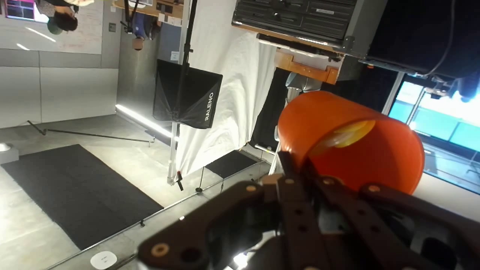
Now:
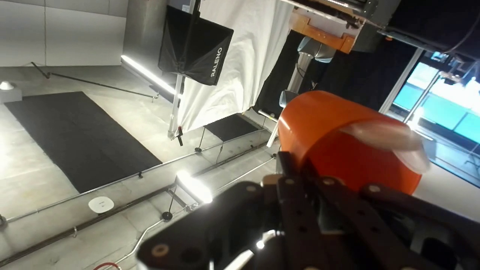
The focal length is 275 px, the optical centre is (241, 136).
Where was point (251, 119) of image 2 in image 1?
[249, 152]
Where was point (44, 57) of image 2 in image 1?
[39, 115]
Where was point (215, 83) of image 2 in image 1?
[210, 126]
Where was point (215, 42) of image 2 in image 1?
[206, 89]
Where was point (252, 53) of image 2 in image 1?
[242, 92]
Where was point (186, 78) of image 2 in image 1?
[181, 125]
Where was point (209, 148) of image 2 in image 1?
[209, 187]
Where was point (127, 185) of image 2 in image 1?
[129, 236]
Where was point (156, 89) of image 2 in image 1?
[151, 133]
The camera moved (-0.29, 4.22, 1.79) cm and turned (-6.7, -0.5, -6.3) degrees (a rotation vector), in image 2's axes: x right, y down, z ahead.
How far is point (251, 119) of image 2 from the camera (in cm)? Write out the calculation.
Same point in image 1: (249, 152)
Lens distortion: small
Without the rotation = (249, 152) rotated by (6.7, 0.5, 6.3) degrees = (251, 121)
Parallax in y = 121 - 119 = 2 px, too small to triangulate
Depth by eye: about 536.0 cm
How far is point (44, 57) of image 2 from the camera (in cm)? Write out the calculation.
Same point in image 1: (39, 115)
Lens distortion: small
Without the rotation = (39, 115) rotated by (6.7, 0.5, 6.3) degrees = (44, 60)
Parallax in y = 60 - 57 = 3 px, too small to triangulate
Depth by eye: about 507.4 cm
